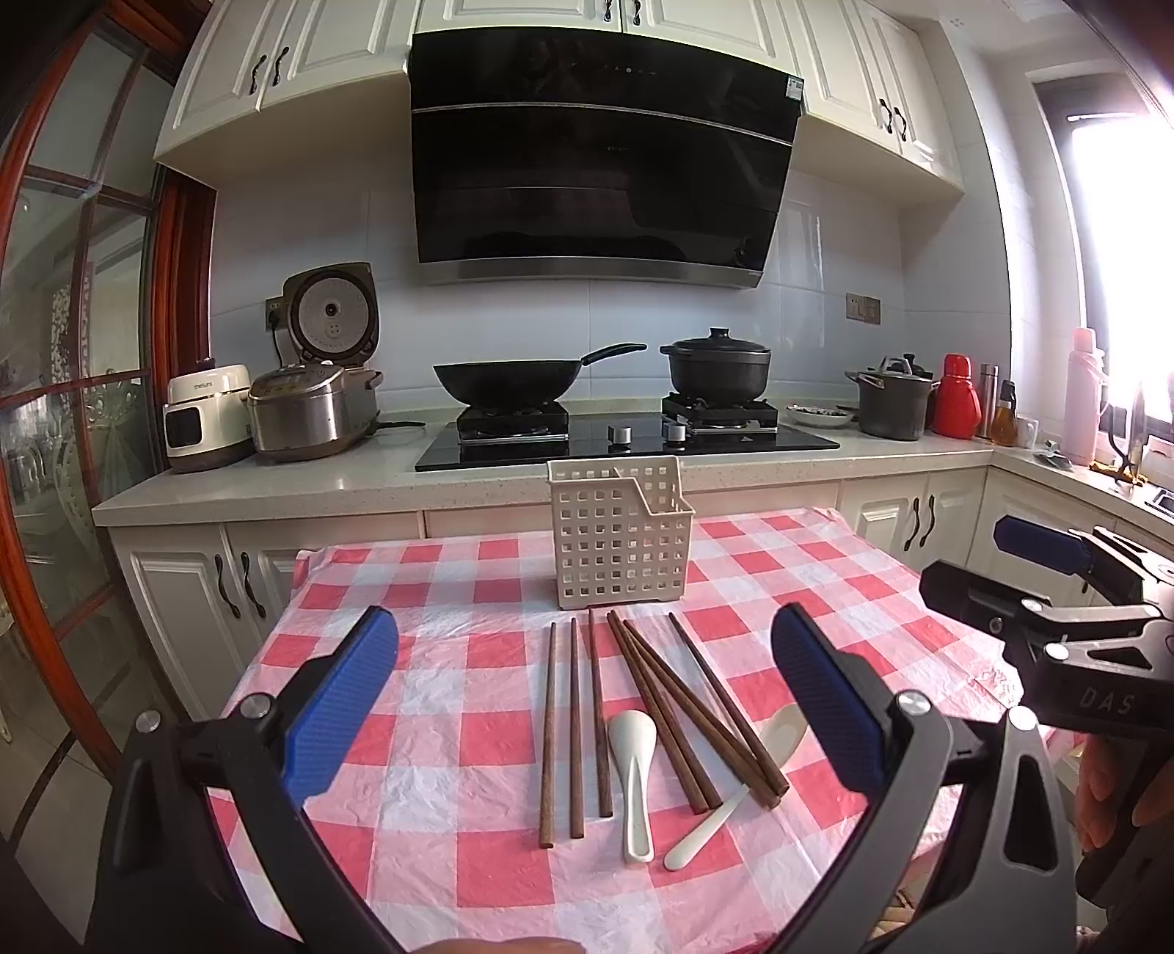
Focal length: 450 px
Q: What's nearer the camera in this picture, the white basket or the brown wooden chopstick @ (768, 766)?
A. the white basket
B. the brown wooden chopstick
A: B. the brown wooden chopstick
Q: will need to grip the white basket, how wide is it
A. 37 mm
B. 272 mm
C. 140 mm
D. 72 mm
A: C. 140 mm
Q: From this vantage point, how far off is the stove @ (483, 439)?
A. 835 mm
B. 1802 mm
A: A. 835 mm
